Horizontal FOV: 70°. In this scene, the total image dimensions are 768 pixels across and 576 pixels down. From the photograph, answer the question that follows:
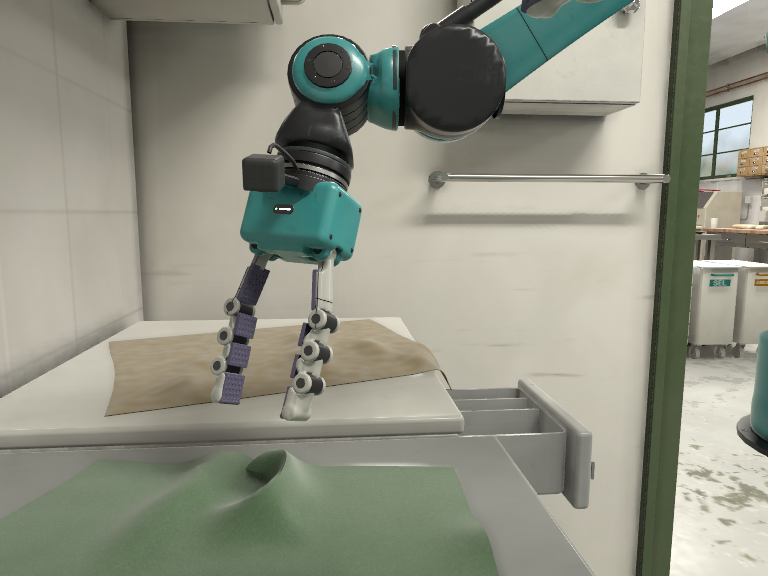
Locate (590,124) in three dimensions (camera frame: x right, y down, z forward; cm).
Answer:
(48.4, -38.4, 129.6)

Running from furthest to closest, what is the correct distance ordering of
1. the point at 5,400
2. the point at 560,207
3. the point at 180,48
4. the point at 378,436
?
the point at 560,207
the point at 180,48
the point at 5,400
the point at 378,436

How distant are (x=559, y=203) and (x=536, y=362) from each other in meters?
0.390

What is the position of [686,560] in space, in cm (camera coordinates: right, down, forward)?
(94.4, 85.1, 172.4)

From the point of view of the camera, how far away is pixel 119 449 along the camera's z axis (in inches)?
20.71

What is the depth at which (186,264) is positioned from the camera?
1.255 m

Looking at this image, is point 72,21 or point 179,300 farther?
point 179,300

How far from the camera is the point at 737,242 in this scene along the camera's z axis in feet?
20.315

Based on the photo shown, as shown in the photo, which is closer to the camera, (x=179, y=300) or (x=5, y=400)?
(x=5, y=400)

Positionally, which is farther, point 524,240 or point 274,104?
point 524,240

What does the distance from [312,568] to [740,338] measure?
4.569 m

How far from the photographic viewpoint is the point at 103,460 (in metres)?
0.498

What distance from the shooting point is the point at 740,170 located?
6865 mm

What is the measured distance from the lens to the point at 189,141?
1220 millimetres

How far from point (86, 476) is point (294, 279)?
2.737 ft

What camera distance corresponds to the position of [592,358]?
1375mm

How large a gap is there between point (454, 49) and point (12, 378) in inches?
28.02

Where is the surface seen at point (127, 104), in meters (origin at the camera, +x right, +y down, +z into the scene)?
(-0.547, -0.391, 1.178)

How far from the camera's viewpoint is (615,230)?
4.382 ft

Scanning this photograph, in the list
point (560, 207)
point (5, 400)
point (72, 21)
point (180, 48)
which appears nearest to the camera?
point (5, 400)

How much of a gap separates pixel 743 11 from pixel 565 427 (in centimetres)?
678.9

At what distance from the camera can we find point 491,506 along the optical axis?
424mm

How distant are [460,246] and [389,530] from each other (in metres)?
0.972
